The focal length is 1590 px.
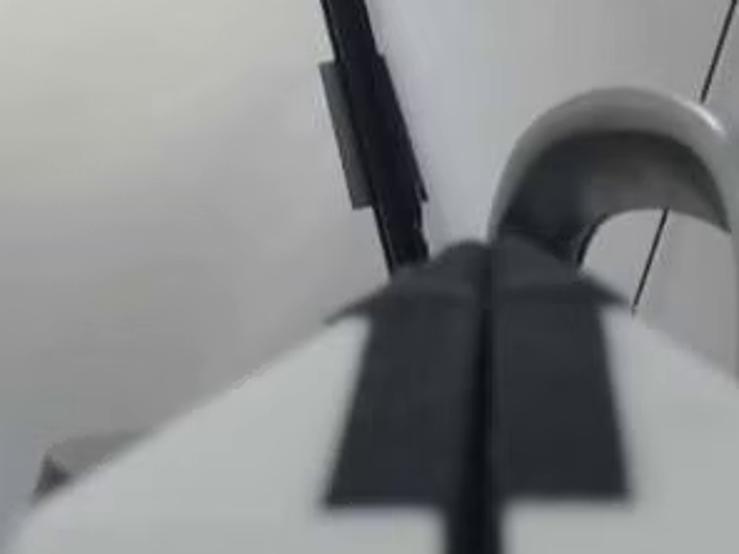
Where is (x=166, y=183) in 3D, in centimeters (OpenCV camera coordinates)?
(-12.2, -5.6, 96.3)

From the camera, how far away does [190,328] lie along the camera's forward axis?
38.21 inches

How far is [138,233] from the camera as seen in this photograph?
96.6cm

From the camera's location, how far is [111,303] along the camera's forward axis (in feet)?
3.181

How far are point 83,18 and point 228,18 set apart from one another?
8.5 centimetres

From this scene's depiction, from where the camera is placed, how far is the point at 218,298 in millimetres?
969

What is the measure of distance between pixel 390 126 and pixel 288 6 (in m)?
0.155

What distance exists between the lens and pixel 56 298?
0.970m

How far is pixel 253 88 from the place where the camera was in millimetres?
962

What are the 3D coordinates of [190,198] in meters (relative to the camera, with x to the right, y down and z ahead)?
(-0.107, -0.047, 0.964)

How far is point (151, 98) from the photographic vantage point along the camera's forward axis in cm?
96.1

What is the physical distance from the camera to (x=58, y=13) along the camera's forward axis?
0.956m

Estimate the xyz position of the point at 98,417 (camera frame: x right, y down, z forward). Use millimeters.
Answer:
(-164, 86, 976)

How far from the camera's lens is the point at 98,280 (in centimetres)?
96.8
